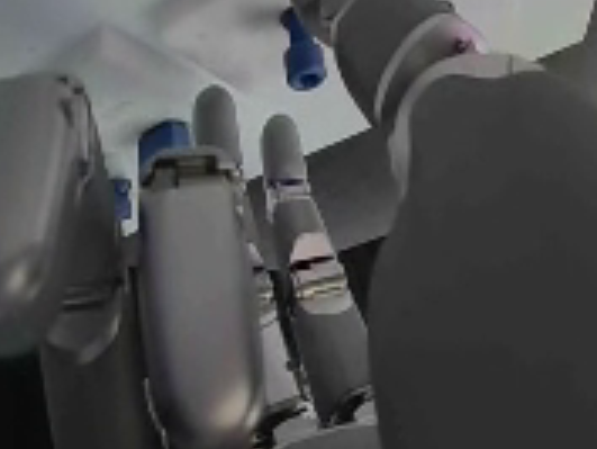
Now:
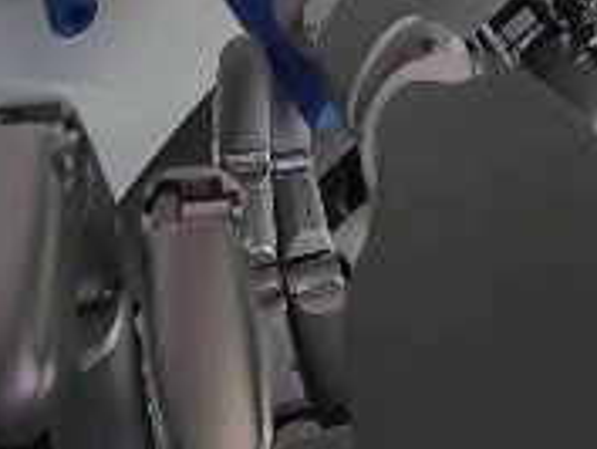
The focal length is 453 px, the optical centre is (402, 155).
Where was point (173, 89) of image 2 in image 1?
[317, 135]
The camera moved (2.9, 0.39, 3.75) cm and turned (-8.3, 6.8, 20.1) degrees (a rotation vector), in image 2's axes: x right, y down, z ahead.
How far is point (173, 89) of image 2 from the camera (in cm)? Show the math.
Same point in image 1: (317, 135)
Lens distortion: too large to triangulate
Depth ≈ 20.3 cm
